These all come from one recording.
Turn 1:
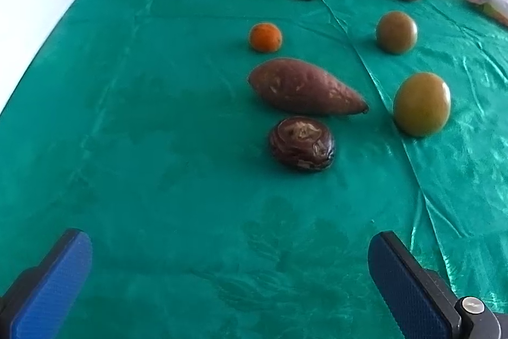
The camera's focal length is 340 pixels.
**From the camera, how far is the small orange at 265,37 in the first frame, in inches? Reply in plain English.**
The small orange at 265,37 in the first frame is at a depth of 12.2 in.

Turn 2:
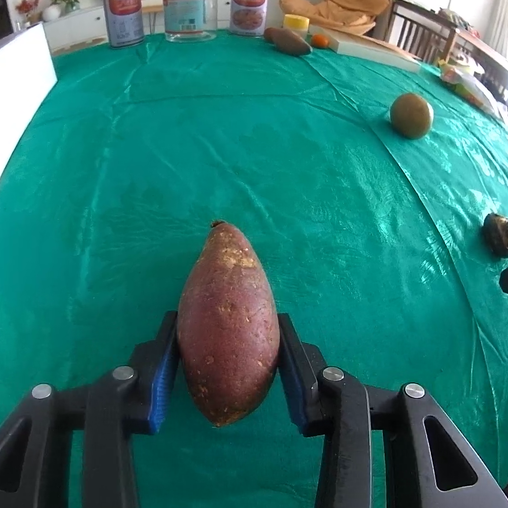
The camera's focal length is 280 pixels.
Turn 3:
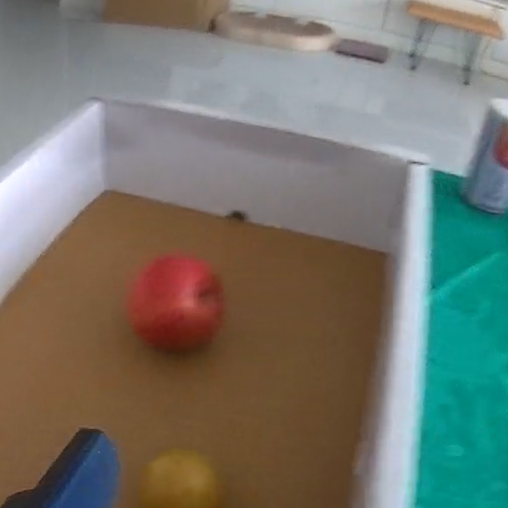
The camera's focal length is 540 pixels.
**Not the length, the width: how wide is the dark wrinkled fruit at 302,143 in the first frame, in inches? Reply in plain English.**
Measured across, the dark wrinkled fruit at 302,143 in the first frame comes to 1.7 in.

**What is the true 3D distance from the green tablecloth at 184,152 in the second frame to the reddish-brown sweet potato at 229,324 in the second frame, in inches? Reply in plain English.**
Between the green tablecloth at 184,152 in the second frame and the reddish-brown sweet potato at 229,324 in the second frame, the distance is 5.7 in.

